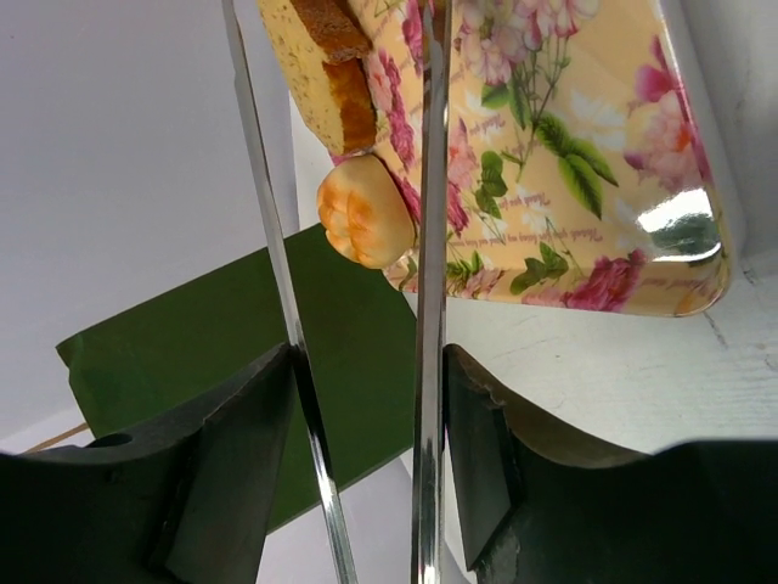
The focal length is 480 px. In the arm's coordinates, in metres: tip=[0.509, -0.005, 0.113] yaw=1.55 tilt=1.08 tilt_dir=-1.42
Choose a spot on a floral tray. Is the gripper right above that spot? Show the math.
Floral tray: pixel (585, 201)
Where the gripper would land: (599, 240)
Error right in the image: about -0.012 m
Error up in the image: about 0.010 m
Image right, in the arm's axes = (cos(yaw), sin(yaw)) = (cos(1.55), sin(1.55)) = (0.021, 1.000)
Image up, in the arm's axes = (-sin(yaw), cos(yaw)) = (-1.000, 0.021)
Move = error right * image right + error up * image up = -0.012 * (0.021, 1.000) + 0.010 * (-1.000, 0.021) = (-0.010, -0.012) m
Target = tip + move = (0.509, -0.005) + (-0.010, -0.012) = (0.499, -0.017) m
Length of the move = sqrt((-0.010)^2 + (-0.012)^2) = 0.016 m
Lined up (within 0.02 m)? 0.016 < 0.02, so yes
